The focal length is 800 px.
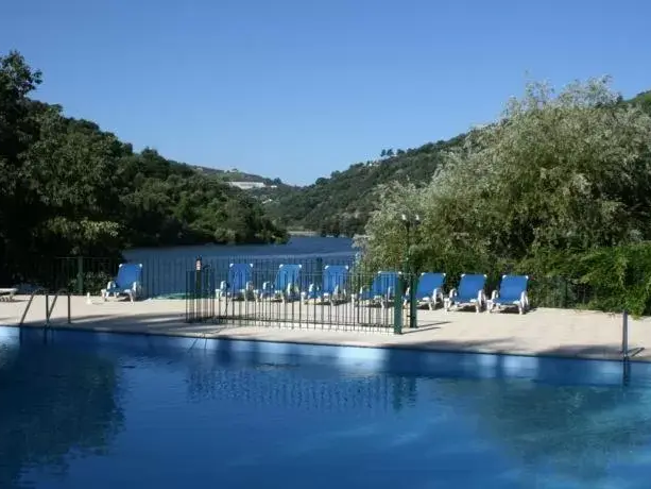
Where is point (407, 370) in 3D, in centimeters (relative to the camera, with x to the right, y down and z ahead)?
(102, 157, 1004)

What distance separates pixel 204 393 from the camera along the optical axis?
29.6ft

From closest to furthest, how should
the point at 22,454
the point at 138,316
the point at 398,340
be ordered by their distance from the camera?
the point at 22,454, the point at 398,340, the point at 138,316

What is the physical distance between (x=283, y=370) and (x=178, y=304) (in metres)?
6.00

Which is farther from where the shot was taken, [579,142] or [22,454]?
[579,142]

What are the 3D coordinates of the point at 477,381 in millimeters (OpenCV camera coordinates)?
(1813, 1629, 9604)

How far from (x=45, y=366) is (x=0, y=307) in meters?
5.05

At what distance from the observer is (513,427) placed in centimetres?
779

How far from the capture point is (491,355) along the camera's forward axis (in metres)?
9.86

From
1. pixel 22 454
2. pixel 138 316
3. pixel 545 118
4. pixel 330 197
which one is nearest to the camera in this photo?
pixel 22 454

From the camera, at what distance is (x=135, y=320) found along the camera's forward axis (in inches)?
513

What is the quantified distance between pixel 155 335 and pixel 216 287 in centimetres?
593

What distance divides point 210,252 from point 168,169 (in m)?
13.9

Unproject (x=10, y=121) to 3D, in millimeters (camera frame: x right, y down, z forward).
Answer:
(-7016, -2728, 17790)

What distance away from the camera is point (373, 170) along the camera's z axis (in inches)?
2477

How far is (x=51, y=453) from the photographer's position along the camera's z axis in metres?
6.83

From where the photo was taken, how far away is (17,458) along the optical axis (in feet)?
21.9

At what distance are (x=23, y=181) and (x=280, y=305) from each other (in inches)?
239

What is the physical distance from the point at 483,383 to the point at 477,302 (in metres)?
4.72

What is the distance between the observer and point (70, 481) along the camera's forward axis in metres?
6.13

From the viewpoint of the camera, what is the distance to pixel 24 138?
17420 millimetres

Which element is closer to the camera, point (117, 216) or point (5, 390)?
point (5, 390)

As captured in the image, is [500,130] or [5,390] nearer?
[5,390]
